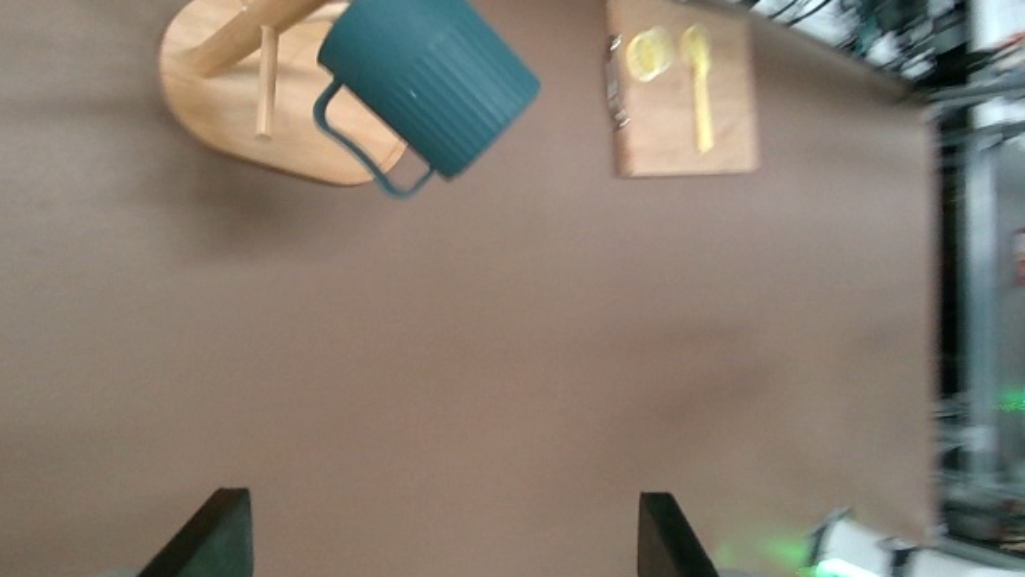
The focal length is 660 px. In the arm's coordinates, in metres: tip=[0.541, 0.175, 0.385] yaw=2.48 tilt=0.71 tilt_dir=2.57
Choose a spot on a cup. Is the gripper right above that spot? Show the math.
Cup: at (433, 82)
Spot straight below the gripper: (117, 339)
Offset right in the picture ~ 0.099 m
Offset up in the picture ~ 0.145 m
Picture right, in the arm's axes = (cos(yaw), sin(yaw)) = (cos(2.48), sin(2.48)) = (-0.789, 0.614)
Picture up, in the arm's axes = (-sin(yaw), cos(yaw)) = (-0.614, -0.789)
Move = offset right * picture right + offset up * picture up = 0.099 * (-0.789, 0.614) + 0.145 * (-0.614, -0.789) = (-0.167, -0.054) m
Target = tip + move = (0.541, 0.175) + (-0.167, -0.054) = (0.374, 0.121) m
Distance to move = sqrt((-0.167)**2 + (-0.054)**2) = 0.176 m
Lined up (within 0.02 m)? 0.176 >= 0.02, so no
